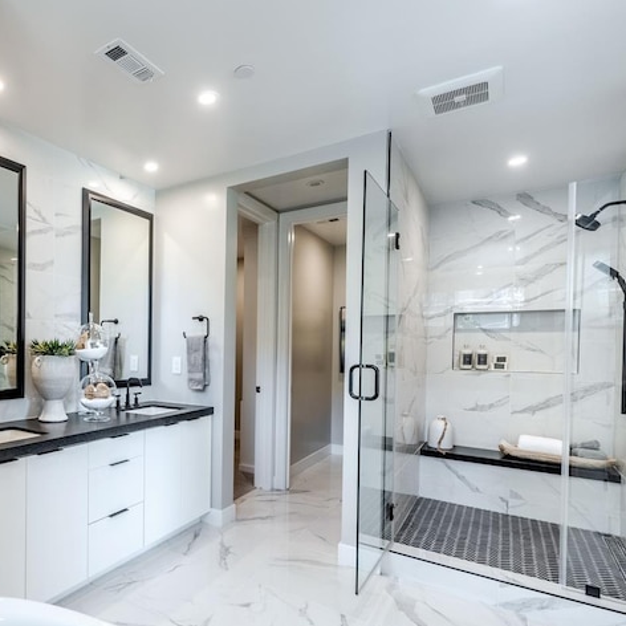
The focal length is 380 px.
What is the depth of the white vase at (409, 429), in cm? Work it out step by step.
Opposite edges: (408, 414), (409, 445)
Real span ≈ 24.4 cm
Span in pixels = √((409 - 408)² + (445 - 414)²) = 31 px
Distance from the camera = focal length · real span / span in pixels = 380 · 24.4 / 31 = 299.1 cm
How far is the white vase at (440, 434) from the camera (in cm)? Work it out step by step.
Opposite edges: (440, 416), (440, 451)
Real span ≈ 30.9 cm
Span in pixels = 451 - 416 = 35 px
Distance from the camera = focal length · real span / span in pixels = 380 · 30.9 / 35 = 335.5 cm
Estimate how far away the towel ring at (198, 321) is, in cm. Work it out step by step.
Opposite edges: (182, 333), (209, 333)
Real span ≈ 20.3 cm
Span in pixels = 209 - 182 = 27 px
Distance from the camera = focal length · real span / span in pixels = 380 · 20.3 / 27 = 285.7 cm
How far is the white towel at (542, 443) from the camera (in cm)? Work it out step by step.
Opposite edges: (517, 440), (562, 448)
Real span ≈ 36.2 cm
Span in pixels = √((562 - 517)² + (448 - 440)²) = 46 px
Distance from the camera = focal length · real span / span in pixels = 380 · 36.2 / 46 = 299.0 cm
